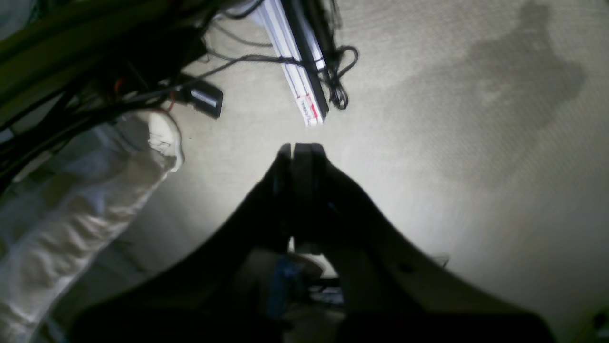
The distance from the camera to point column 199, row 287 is 5 centimeters.
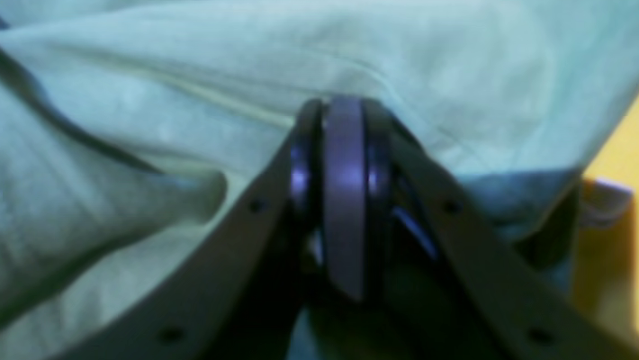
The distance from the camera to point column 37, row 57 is 13 centimeters.
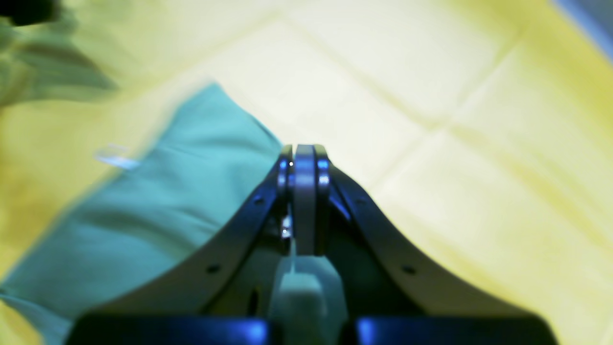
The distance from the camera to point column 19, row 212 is 20 centimeters.
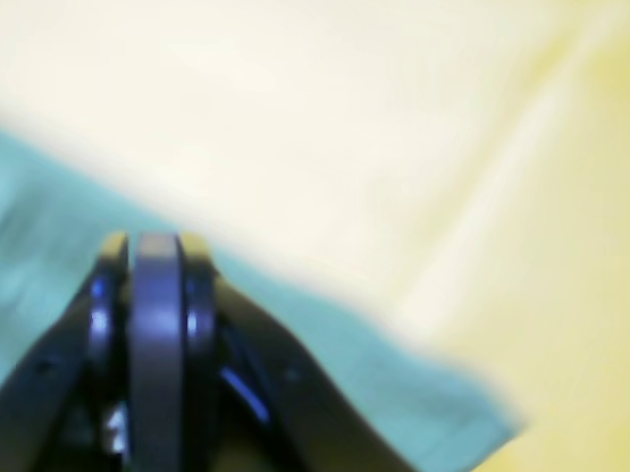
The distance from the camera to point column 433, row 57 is 28 centimeters.
